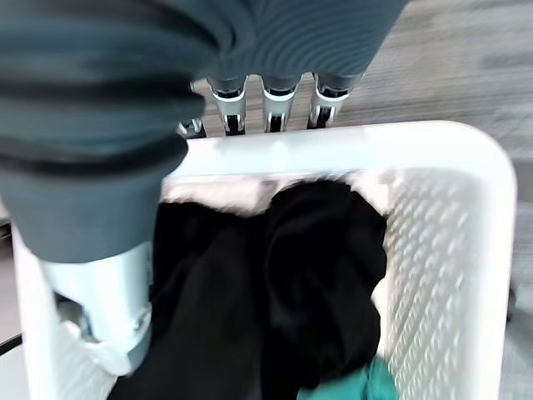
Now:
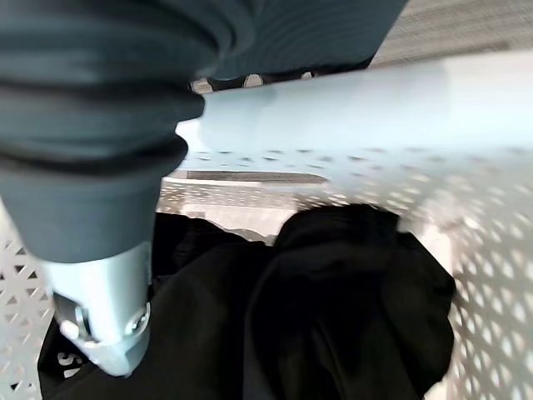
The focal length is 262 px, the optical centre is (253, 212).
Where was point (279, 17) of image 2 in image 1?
on the gripper
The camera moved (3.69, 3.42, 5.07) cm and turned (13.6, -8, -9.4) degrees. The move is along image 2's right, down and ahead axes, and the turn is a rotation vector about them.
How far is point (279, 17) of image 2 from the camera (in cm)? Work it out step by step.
In image 1: it moves with the camera, so can't triangulate
Depth by eye ~ 7.7 cm
